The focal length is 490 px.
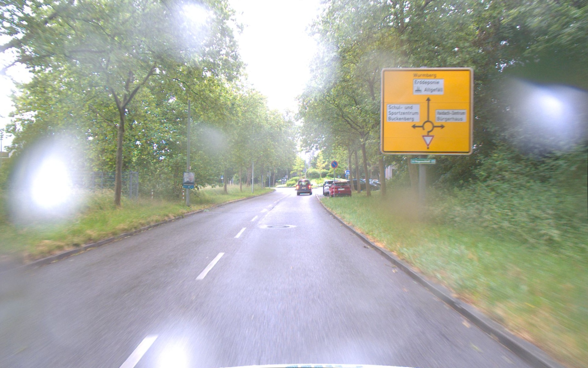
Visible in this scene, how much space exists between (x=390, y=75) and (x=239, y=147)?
35.7m

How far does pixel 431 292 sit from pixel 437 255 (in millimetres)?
1606

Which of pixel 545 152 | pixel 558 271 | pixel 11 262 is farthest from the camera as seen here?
pixel 545 152

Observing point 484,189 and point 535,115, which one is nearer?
point 484,189

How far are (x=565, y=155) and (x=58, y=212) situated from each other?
52.7ft

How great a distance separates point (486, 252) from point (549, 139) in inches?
558

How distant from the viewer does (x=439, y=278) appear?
7317mm

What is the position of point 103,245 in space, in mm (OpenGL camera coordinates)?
(-4999, -1572, -12668)

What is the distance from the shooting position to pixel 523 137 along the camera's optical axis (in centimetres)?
1781

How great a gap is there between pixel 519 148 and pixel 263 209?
13717mm

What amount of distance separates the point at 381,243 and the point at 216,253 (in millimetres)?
3785

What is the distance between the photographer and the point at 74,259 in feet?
33.5

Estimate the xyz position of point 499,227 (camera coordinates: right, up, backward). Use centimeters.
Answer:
(472, -104, -1163)

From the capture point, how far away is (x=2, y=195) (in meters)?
18.6

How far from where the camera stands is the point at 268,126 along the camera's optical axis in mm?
52386

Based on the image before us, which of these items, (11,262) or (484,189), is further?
(484,189)

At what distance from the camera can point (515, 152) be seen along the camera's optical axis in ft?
59.2

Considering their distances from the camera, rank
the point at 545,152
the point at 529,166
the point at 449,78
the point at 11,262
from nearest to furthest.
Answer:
the point at 11,262
the point at 449,78
the point at 529,166
the point at 545,152

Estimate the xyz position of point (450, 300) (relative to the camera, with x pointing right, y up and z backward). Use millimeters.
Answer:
(1969, -1480, -6428)

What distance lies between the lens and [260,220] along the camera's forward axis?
63.1ft

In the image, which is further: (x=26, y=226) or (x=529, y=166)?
(x=529, y=166)

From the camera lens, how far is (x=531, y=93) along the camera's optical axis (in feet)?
65.4

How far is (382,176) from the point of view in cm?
1535
